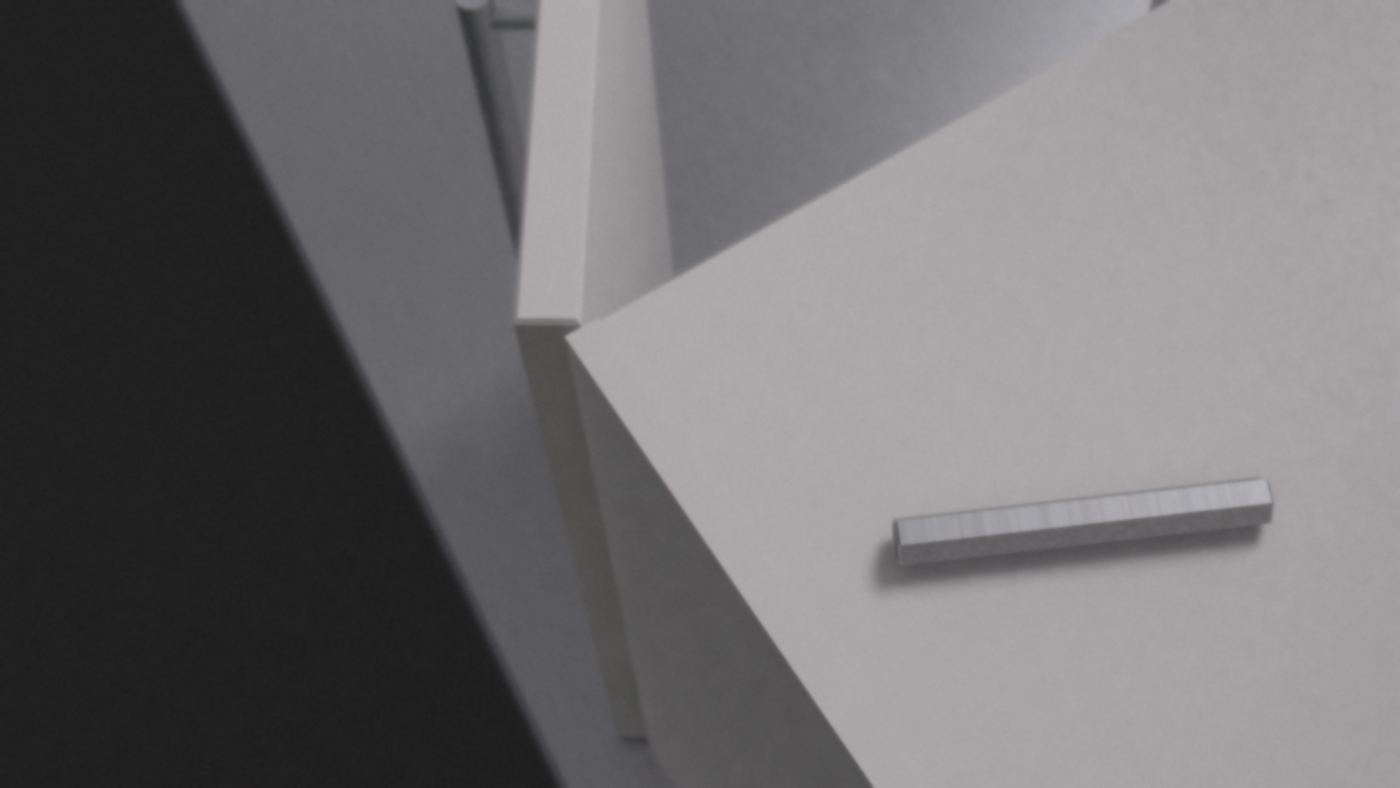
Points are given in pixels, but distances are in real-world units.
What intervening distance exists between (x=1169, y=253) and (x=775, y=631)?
0.380 feet

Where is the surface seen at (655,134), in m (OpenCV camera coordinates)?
(-0.014, -0.083, 0.632)

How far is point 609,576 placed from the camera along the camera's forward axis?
0.532 m

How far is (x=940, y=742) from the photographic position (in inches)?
14.29

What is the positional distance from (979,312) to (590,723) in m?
0.309

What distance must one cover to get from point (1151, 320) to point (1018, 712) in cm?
8.8

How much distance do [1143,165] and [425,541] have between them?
3.324 ft

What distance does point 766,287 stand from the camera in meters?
0.408

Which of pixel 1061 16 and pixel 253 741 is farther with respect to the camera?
pixel 253 741

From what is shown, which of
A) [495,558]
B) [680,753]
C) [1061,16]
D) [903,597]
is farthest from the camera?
[1061,16]

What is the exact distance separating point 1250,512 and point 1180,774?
0.052 meters

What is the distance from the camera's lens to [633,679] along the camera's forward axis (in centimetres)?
60.9

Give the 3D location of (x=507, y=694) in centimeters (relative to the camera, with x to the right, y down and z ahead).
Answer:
(-12.9, 20.1, 132.6)

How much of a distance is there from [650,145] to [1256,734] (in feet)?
1.006

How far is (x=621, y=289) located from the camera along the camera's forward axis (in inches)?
19.87

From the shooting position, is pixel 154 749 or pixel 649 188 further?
pixel 154 749

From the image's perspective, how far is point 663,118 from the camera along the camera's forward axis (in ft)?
2.553

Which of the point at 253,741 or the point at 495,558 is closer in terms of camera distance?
the point at 495,558

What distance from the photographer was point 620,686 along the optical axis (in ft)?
2.019

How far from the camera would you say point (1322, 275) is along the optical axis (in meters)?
0.404

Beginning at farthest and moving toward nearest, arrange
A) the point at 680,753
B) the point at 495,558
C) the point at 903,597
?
the point at 495,558, the point at 680,753, the point at 903,597

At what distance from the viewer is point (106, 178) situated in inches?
60.01

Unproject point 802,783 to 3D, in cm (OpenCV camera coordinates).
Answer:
(2.2, 8.4, 42.6)
